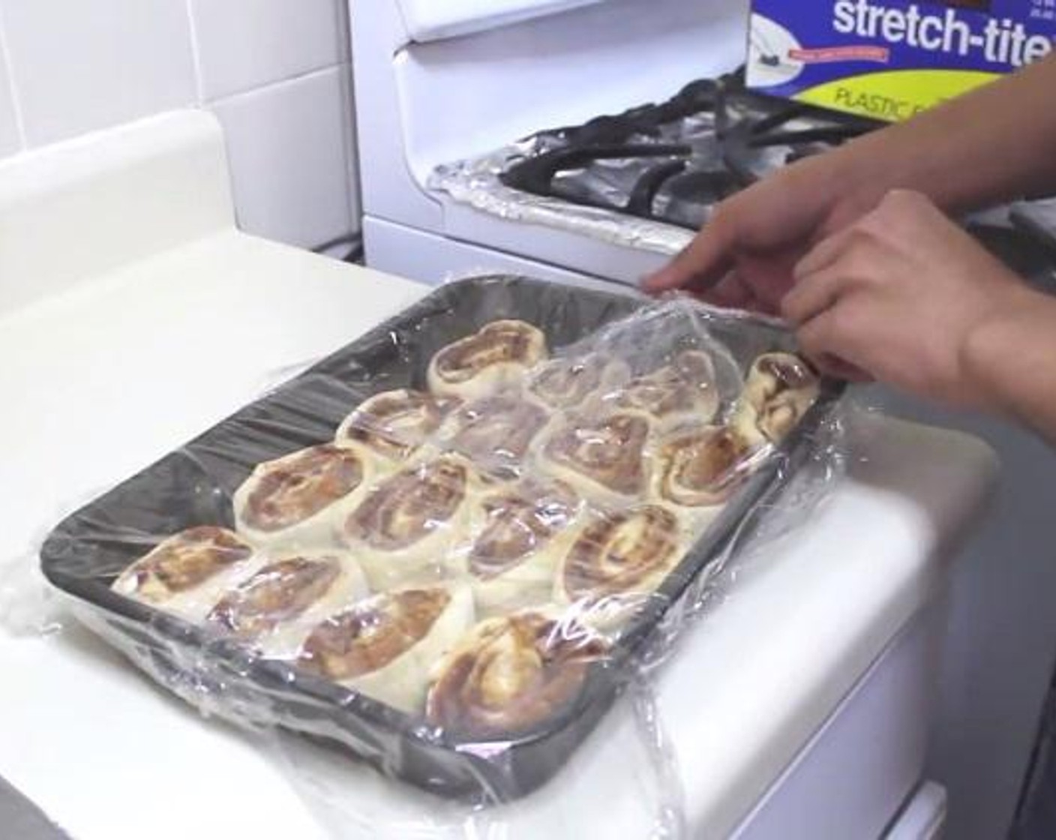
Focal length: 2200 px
1. distance from camera to the cinnamon roll at (512, 677), in cm?
91.6
2. Compute the real length of the cinnamon roll at (512, 677). (Unit: cm)
7.8
